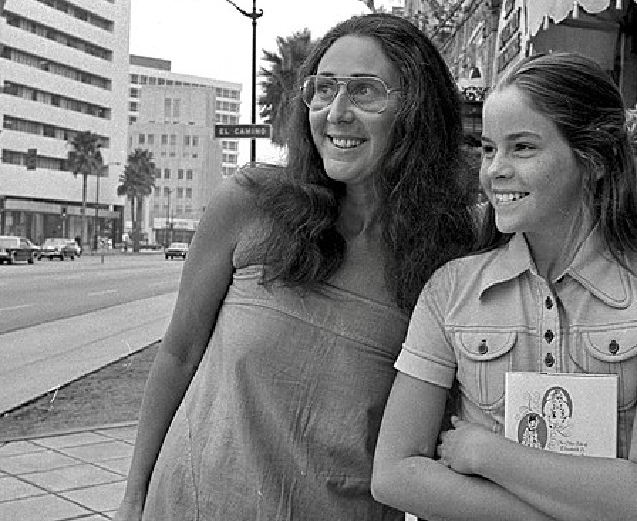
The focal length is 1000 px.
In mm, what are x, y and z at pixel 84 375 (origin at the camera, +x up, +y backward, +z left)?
(-1273, -11011, 2604)

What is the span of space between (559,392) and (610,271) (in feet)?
0.73

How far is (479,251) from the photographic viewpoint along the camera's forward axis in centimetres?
181

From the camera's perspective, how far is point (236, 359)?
1.96 m

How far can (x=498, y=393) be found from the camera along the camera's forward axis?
1.60 metres

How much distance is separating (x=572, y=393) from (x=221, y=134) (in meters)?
15.6

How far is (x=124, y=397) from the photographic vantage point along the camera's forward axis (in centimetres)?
965

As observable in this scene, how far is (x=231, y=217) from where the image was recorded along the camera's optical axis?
2.08m

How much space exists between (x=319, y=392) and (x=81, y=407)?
7.56 m

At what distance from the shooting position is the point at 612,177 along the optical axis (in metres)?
1.66

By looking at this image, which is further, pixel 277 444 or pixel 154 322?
pixel 154 322

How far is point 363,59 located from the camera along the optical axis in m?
2.00

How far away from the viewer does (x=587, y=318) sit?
158cm

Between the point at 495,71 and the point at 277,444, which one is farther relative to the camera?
the point at 495,71

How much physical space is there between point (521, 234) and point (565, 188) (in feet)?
0.37

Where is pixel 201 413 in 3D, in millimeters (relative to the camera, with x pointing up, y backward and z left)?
(-310, -2011, 238)

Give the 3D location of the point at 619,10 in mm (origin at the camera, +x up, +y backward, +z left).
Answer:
(2742, -11143, -3306)

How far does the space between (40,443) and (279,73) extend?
35.3m

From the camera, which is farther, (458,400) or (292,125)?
(292,125)

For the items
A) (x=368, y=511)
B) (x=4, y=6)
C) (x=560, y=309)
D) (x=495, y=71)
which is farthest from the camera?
(x=4, y=6)

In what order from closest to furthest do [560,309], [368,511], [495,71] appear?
[560,309], [368,511], [495,71]

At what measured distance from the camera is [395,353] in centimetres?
190

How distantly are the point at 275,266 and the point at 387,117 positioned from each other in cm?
37
